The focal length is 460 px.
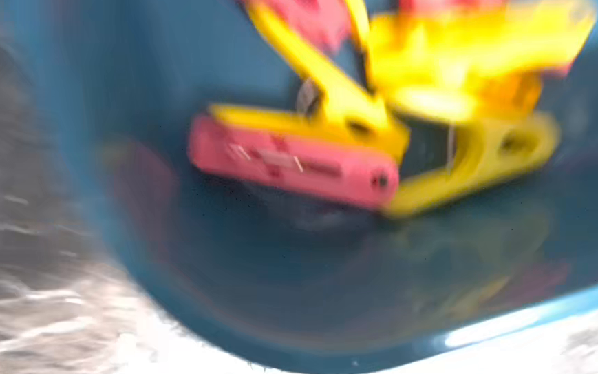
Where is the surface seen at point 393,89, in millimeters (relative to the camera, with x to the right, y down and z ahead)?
(27, -25, 134)

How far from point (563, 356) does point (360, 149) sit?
0.121 meters

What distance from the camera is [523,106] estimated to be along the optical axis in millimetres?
144

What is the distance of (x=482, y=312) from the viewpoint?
9.1 cm

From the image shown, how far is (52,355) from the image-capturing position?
145mm

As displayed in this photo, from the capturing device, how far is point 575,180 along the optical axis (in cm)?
14.1

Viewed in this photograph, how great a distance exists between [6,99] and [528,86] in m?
0.152

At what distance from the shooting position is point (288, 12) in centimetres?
12.8

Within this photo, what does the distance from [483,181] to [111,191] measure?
108 millimetres

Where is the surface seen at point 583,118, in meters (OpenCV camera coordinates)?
(0.094, -0.021, 0.154)

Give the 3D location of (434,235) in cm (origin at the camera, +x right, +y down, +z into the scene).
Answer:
(3.8, 1.3, 12.9)

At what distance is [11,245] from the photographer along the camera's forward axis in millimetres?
139

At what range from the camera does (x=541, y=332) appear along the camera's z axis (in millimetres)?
169

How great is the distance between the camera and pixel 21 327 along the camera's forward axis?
142 mm

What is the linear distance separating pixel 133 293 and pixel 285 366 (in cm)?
7.8

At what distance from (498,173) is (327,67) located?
0.061m

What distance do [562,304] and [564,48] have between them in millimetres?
74

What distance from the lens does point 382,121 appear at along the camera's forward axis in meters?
0.135
